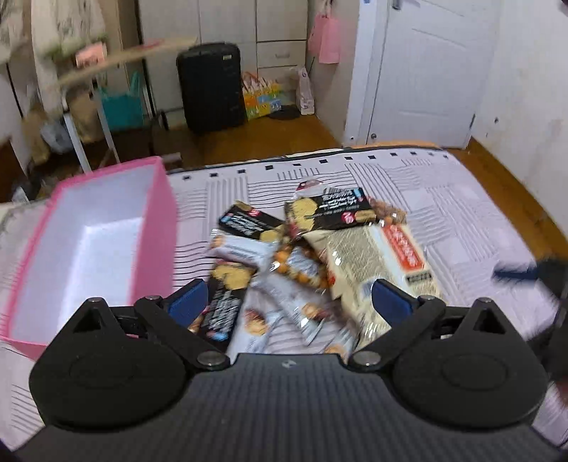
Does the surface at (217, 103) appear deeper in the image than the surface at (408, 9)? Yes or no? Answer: yes
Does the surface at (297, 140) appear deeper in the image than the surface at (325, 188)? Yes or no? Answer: yes
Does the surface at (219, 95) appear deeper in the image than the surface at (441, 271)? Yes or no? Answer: yes
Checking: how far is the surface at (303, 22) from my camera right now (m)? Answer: 1.40
